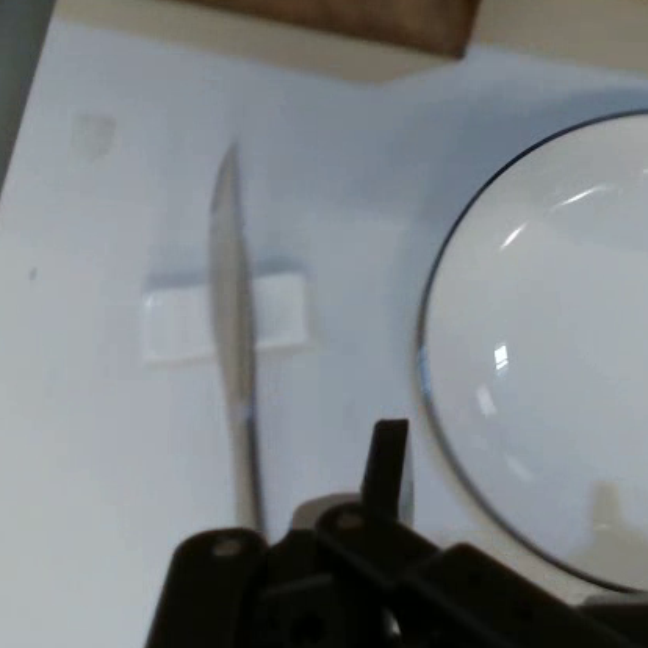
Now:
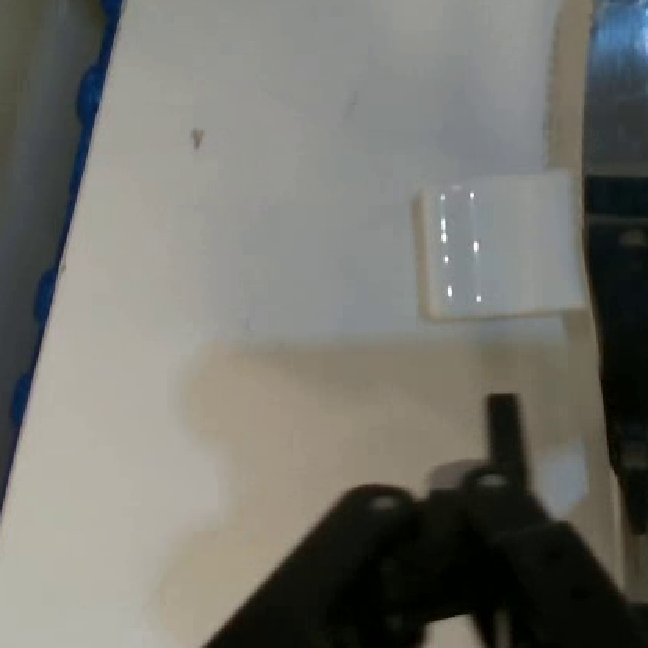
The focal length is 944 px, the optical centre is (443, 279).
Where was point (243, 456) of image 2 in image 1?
[47, 446]
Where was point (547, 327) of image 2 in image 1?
[209, 368]
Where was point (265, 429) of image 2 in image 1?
[59, 430]
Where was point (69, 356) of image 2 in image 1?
out of view
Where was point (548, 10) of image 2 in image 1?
[215, 203]
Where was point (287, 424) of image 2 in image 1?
[71, 427]
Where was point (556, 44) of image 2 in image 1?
[219, 220]
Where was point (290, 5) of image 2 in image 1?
[85, 202]
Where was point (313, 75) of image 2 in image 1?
[95, 239]
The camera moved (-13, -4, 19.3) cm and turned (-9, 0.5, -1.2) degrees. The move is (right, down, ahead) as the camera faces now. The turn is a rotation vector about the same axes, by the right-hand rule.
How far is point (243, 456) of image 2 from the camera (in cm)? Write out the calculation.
In image 1: (47, 446)
Lens distortion: small
Without the rotation = (47, 446) rotated by (9, -0.5, 1.2) degrees = (41, 288)
Disparity in x = 41 - 243 = -202 px
Pixels from centre = 41 - 443 = -402 px
Depth = (focal length * move right - pixels from centre * move ahead) / disparity = (944 * (-13) - (-402) * 19.3) / (-202) = (-12272 - (-7758.6)) / (-202) = -4513.4 / (-202) = 22.3 cm
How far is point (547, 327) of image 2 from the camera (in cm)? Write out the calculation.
In image 1: (209, 368)
Lens distortion: small
Without the rotation = (209, 368) rotated by (9, -0.5, 1.2) degrees = (200, 214)
Disparity in x = 200 - 547 = -347 px
Pixels from centre = 200 - 443 = -243 px
Depth = (focal length * move right - pixels from centre * move ahead) / disparity = (944 * (-13) - (-243) * 19.3) / (-347) = (-12272 - (-4689.9)) / (-347) = -7582.1 / (-347) = 21.9 cm
